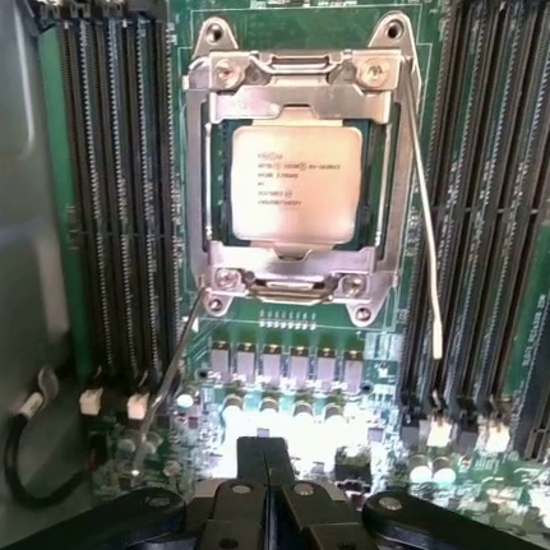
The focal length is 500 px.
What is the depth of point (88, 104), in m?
0.177
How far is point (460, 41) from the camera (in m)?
0.151
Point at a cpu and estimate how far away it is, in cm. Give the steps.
Position in the image: (300, 185)
Endpoints: (230, 186), (360, 186)
Size in the image = 360 − 230 = 130 px
Physical size ≈ 4.4 cm
Depth = focal length × physical size ÷ size in the image = 500 × 4.4 ÷ 130 = 16.9 cm
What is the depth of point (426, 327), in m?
0.185
